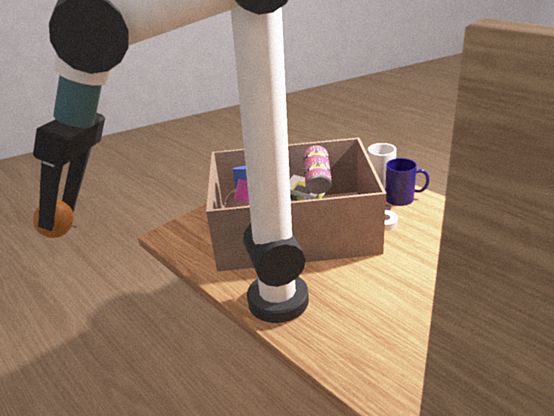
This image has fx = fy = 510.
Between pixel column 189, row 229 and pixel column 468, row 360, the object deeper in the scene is pixel column 189, row 229.
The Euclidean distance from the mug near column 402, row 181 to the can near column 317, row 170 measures 0.8 ft.
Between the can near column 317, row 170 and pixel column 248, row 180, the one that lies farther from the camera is the can near column 317, row 170.
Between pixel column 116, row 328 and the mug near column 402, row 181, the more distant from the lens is pixel column 116, row 328.
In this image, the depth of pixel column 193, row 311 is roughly 7.2 ft.
